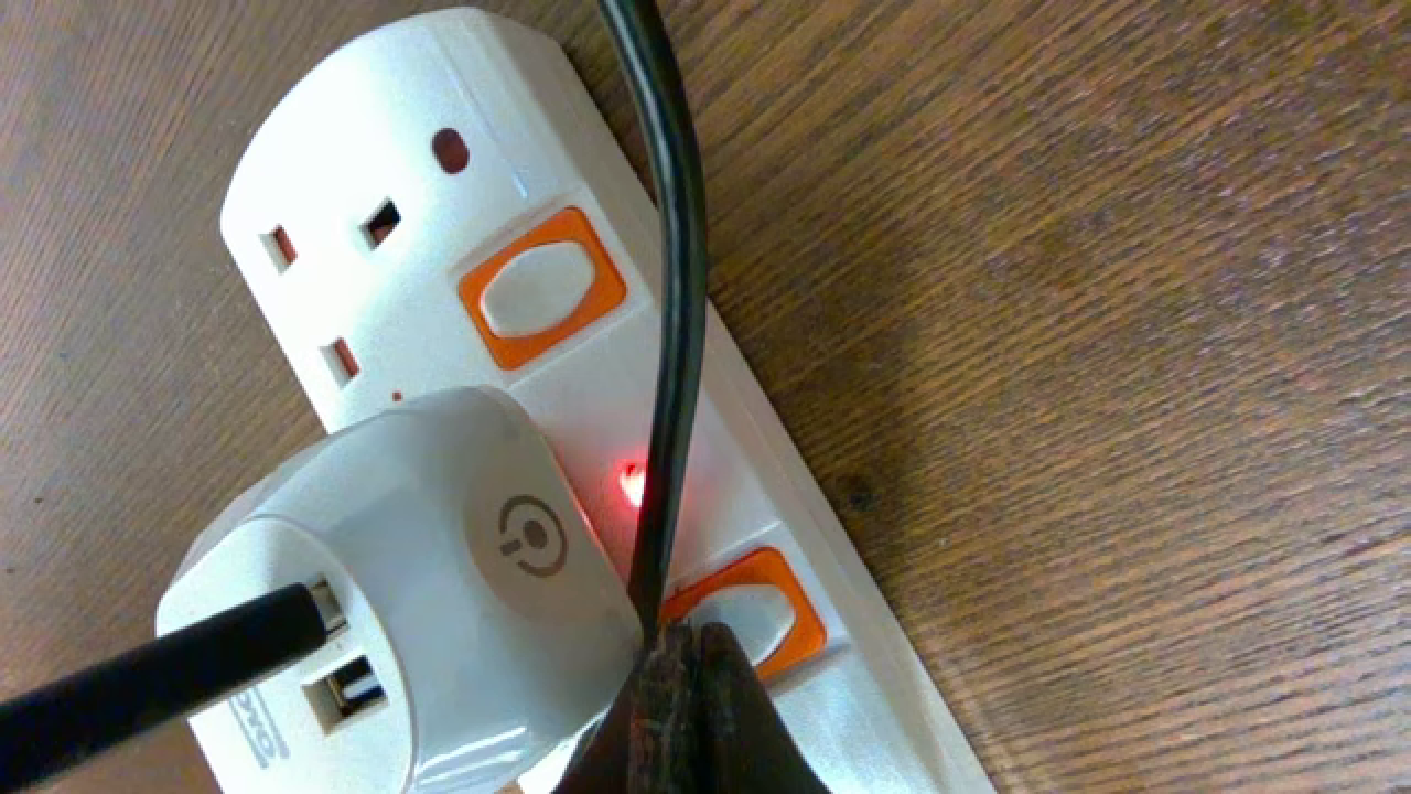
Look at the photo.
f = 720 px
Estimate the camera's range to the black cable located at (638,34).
7.4 cm, roughly.
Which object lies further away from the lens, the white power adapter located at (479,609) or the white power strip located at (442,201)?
The white power strip is more distant.
